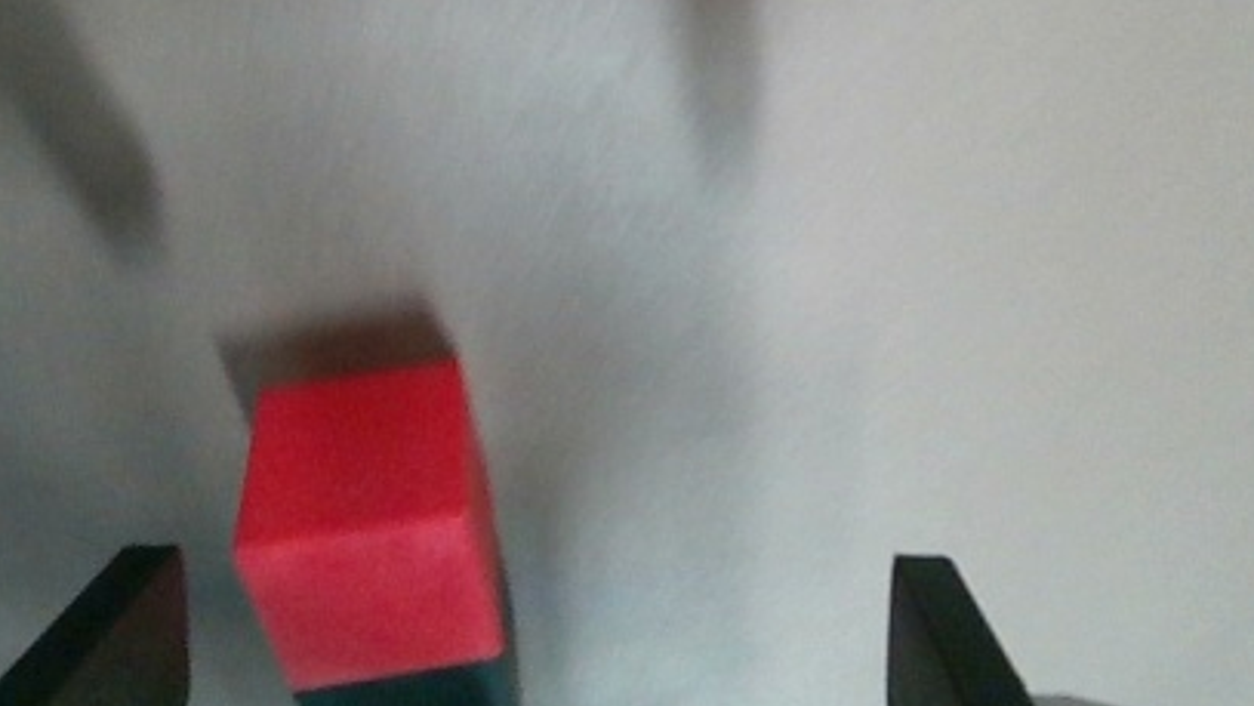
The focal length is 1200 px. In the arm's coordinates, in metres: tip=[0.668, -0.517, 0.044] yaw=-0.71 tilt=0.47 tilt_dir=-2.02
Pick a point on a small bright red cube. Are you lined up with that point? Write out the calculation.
Small bright red cube: at (358, 507)
Spot straight below the gripper: (517, 388)
Gap right in the image ≈ -0.024 m
Gap up in the image ≈ 0.015 m, ignoring height (the point only appears below the landing spot because of the viewpoint)
Image right, in the arm's axes = (cos(yaw), sin(yaw)) = (cos(-0.71), sin(-0.71)) = (0.758, -0.652)
Image up, in the arm's axes = (-sin(yaw), cos(yaw)) = (0.652, 0.758)
Move = gap right × image right + gap up × image up = -0.024 × (0.758, -0.652) + 0.015 × (0.652, 0.758) = (-0.008, 0.027) m
Goal = tip + move = (0.668, -0.517) + (-0.008, 0.027) = (0.660, -0.490) m
Length of the move = √((-0.008)² + 0.027²) = 0.028 m
Lined up (within 0.02 m)? 0.028 ≥ 0.02, so no
